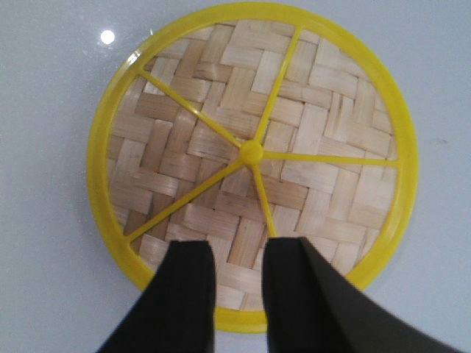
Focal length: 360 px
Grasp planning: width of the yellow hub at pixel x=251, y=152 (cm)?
Around 1.4 centimetres, I'd say.
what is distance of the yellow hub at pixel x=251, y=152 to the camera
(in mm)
About 219 millimetres from the camera.
